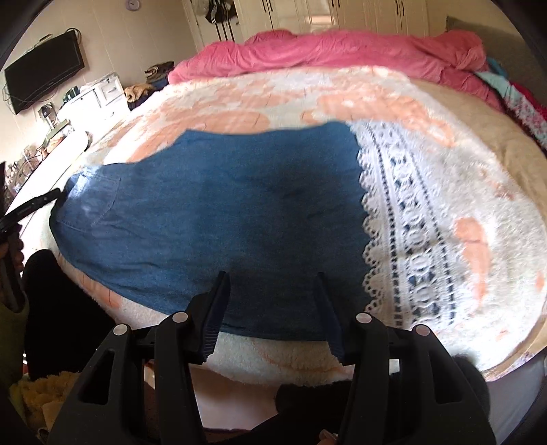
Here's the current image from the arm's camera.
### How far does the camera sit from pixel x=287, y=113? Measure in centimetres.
31 centimetres

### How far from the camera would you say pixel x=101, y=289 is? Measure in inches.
7 inches

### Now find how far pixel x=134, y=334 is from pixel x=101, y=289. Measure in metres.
0.18 metres

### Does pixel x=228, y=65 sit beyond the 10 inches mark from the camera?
Yes

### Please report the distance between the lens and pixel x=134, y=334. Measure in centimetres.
7 centimetres

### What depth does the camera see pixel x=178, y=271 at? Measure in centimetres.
15 centimetres

